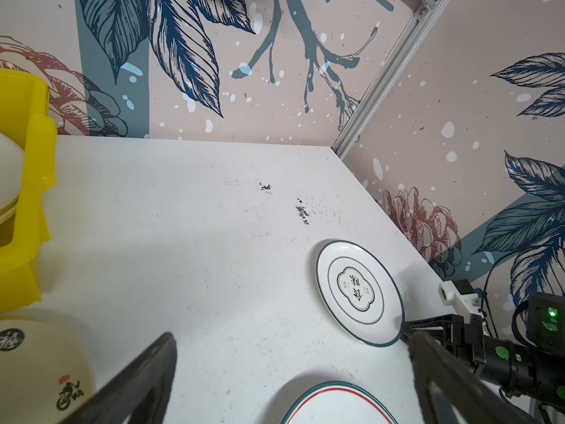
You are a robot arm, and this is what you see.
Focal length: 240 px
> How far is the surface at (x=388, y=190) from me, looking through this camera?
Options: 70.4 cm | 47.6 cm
70.4 cm
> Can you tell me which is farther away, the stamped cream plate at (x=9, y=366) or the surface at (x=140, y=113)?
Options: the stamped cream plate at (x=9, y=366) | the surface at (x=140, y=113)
the surface at (x=140, y=113)
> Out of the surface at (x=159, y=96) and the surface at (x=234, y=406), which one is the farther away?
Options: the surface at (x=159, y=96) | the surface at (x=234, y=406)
the surface at (x=159, y=96)
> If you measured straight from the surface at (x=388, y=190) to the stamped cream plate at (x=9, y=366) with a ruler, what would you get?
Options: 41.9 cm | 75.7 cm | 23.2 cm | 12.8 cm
75.7 cm
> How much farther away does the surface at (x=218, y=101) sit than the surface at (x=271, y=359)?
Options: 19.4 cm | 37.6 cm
19.4 cm
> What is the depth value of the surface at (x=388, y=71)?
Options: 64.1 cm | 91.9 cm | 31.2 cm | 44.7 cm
64.1 cm
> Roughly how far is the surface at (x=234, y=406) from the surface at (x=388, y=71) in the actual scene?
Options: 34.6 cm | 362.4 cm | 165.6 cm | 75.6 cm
75.6 cm
